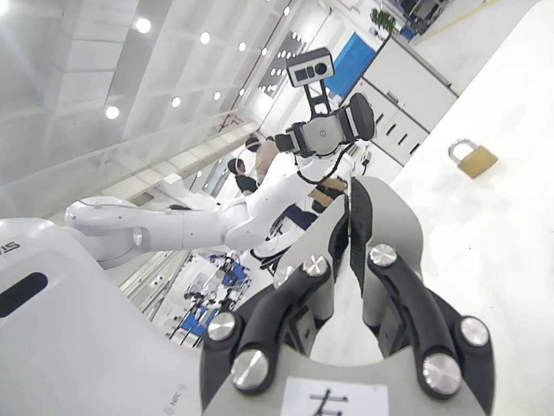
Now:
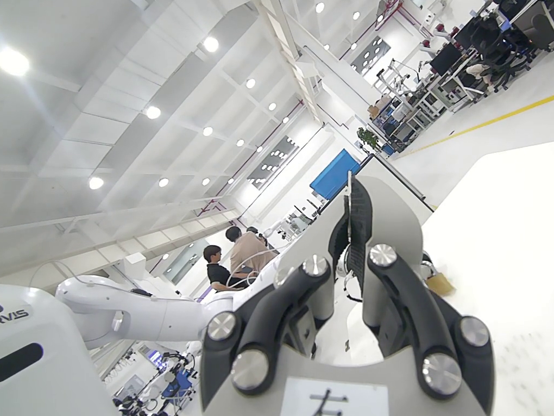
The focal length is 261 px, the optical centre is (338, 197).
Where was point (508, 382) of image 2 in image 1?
out of view
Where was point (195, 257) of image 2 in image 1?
[226, 171]
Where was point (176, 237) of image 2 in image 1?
[203, 155]
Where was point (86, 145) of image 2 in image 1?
[85, 76]
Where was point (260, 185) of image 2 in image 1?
[272, 93]
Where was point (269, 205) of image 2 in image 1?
[285, 113]
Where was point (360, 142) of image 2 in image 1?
[374, 27]
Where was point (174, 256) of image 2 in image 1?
[207, 173]
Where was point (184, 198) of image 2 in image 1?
[200, 117]
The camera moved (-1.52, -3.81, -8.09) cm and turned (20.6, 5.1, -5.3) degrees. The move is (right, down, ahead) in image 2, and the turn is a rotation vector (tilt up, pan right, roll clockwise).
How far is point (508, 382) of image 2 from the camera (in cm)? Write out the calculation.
Same point in image 1: out of view, so can't triangulate
Estimated depth ≈ 25.3 cm
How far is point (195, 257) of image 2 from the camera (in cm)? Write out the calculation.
Same point in image 1: (226, 171)
Lens distortion: small
With the camera's turn undone = (226, 171) rotated by (-20.6, -5.1, 5.3) degrees = (193, 255)
Disparity in x = 193 - 195 = -2 px, too small to triangulate
Estimated depth ≈ 613.4 cm
